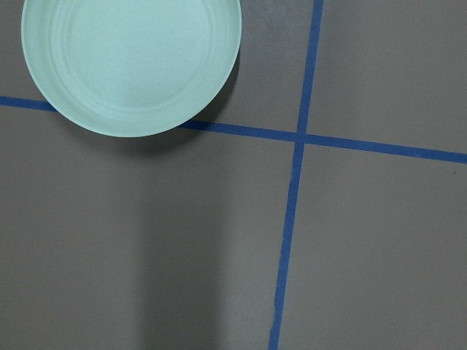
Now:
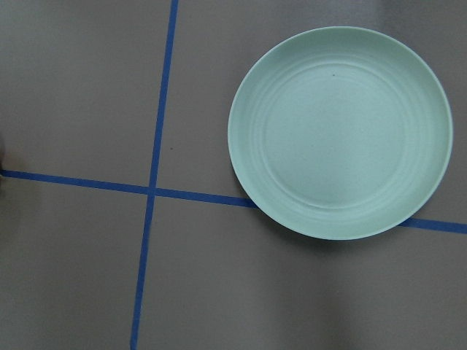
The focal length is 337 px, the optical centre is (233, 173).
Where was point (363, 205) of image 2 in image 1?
[163, 106]
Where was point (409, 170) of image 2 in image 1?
[207, 71]
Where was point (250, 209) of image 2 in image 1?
[53, 113]
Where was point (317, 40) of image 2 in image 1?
out of view
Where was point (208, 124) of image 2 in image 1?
[9, 19]
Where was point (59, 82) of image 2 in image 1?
out of view
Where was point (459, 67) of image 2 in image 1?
out of view
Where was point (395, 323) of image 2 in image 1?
[191, 225]
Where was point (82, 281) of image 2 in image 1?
out of view
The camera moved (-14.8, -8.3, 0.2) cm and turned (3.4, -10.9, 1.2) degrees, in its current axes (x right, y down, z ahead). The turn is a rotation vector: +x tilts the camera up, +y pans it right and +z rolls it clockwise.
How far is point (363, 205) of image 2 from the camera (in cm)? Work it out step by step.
In image 1: (163, 106)
Lens distortion: small
Corrected for the turn = (163, 106) rotated by (-3.4, 10.9, -1.2) degrees = (227, 129)
Shift in x = 227 - 363 = -136 px
Pixels from centre = 227 - 233 = -6 px
Depth = (focal length · move right - pixels from centre · move ahead) / shift = (337 · (-14.8) - (-6) · 0.2) / (-136) = (-4987.6 - (-1.2)) / (-136) = -4986.4 / (-136) = 36.7 cm
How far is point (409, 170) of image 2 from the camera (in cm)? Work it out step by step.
In image 1: (207, 71)
Lens distortion: small
Corrected for the turn = (207, 71) rotated by (-3.4, 10.9, -1.2) degrees = (269, 92)
Shift in x = 269 - 409 = -140 px
Pixels from centre = 269 - 233 = 36 px
Depth = (focal length · move right - pixels from centre · move ahead) / shift = (337 · (-14.8) - 36 · 0.2) / (-140) = (-4987.6 - 7.2) / (-140) = -4994.8 / (-140) = 35.7 cm
